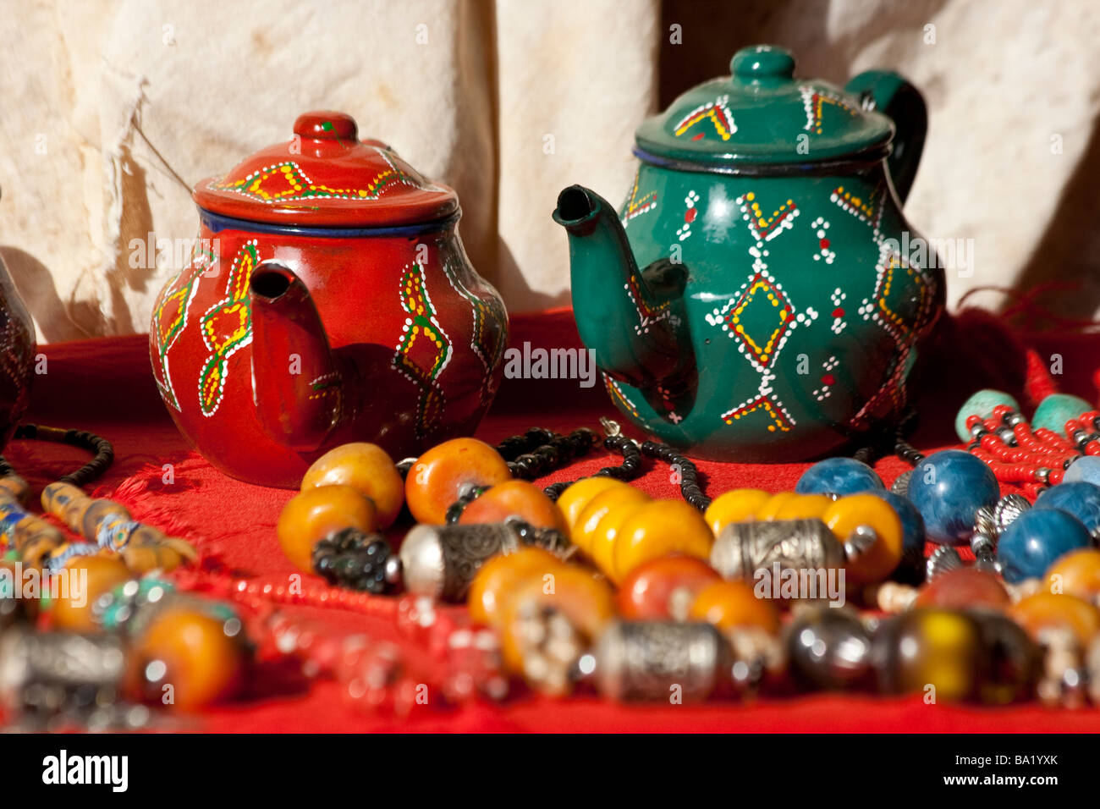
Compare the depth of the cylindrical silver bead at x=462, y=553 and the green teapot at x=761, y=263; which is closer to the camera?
The cylindrical silver bead.
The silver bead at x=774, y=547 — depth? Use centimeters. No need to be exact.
73 centimeters.
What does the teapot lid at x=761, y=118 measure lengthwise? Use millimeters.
119 millimeters.
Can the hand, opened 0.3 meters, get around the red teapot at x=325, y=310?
Yes.
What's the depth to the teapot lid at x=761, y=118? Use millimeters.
876 millimeters.
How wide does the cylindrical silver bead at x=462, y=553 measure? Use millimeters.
29 millimeters.
